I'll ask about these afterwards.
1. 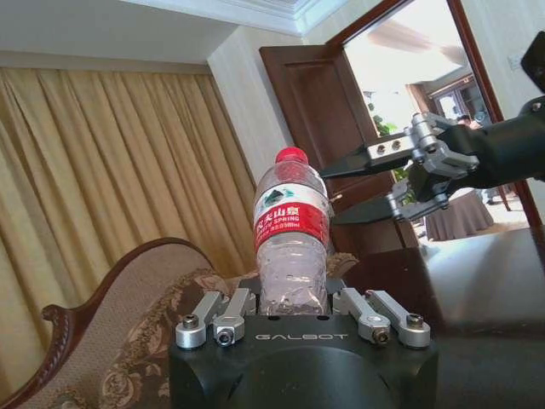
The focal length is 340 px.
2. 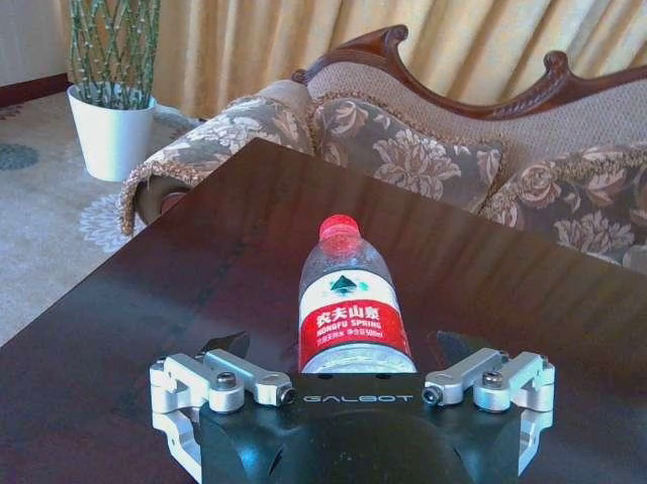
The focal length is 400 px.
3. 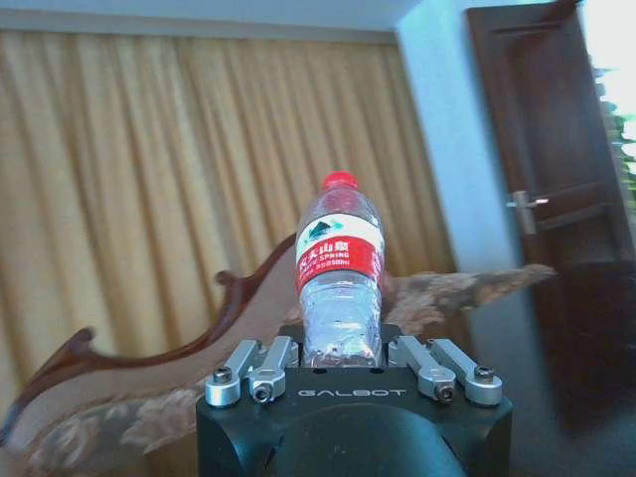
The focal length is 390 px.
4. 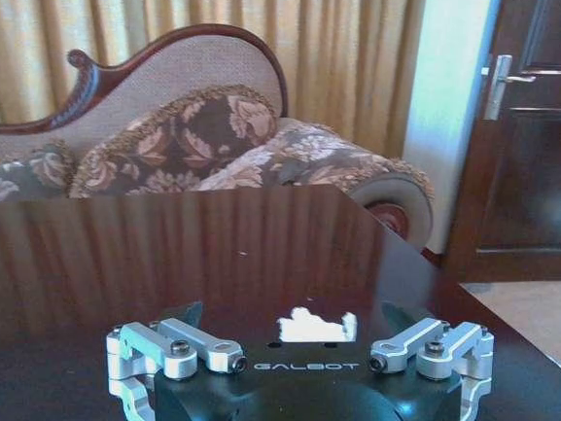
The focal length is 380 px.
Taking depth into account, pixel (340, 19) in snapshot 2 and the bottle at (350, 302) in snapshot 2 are 2.05m apart.
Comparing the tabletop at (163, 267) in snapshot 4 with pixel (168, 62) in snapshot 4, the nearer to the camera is the tabletop at (163, 267) in snapshot 4.
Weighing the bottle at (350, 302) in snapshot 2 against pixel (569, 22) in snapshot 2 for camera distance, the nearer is the bottle at (350, 302) in snapshot 2.
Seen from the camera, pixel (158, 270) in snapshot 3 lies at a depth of 1.95m.
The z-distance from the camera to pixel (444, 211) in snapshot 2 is 0.48m.
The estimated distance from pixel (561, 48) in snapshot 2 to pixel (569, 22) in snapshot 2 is 0.10m.
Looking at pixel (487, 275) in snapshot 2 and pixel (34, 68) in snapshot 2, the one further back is pixel (34, 68) in snapshot 2.
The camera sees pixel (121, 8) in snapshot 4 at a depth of 1.78m.
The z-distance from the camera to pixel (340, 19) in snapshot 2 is 1.92m.
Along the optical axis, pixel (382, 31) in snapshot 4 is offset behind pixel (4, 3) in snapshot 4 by 0.57m.
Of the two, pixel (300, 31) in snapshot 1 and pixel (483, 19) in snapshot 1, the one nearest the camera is pixel (483, 19) in snapshot 1.
